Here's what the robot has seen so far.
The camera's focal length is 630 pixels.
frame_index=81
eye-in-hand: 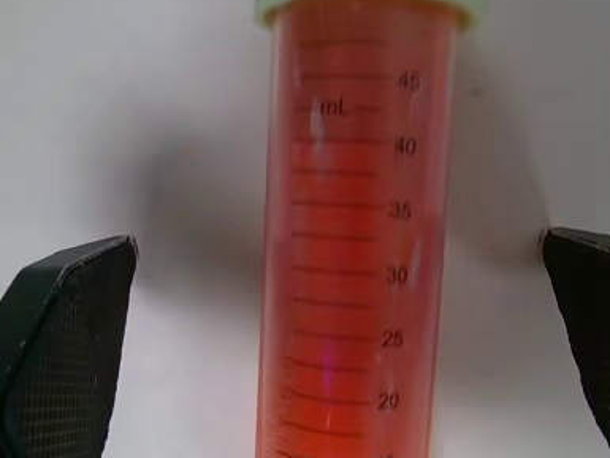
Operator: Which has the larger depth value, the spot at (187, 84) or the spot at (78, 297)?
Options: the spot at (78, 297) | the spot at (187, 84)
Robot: the spot at (187, 84)
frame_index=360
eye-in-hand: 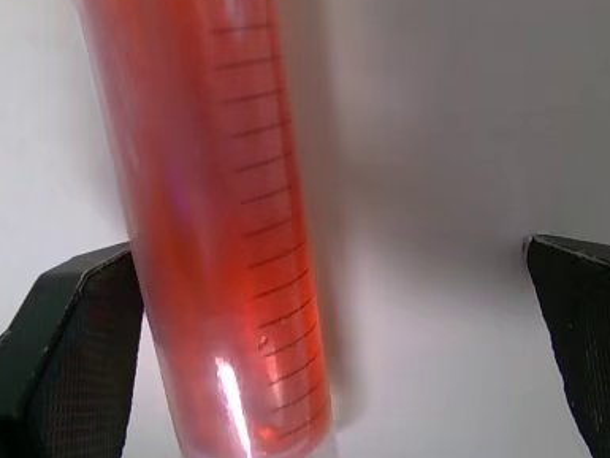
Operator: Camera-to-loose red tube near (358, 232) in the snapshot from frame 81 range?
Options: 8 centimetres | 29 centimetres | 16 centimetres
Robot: 8 centimetres
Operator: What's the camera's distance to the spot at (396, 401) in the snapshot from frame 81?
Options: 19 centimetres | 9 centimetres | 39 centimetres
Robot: 9 centimetres
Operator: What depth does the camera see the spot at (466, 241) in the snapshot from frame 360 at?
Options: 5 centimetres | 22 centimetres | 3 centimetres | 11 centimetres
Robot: 11 centimetres
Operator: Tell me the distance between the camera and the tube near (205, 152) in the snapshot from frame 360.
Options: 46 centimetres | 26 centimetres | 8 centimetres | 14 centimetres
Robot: 8 centimetres
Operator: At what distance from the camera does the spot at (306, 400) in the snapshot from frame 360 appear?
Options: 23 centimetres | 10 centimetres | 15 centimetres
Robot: 10 centimetres
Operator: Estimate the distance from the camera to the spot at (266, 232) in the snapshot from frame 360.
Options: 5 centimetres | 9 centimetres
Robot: 9 centimetres
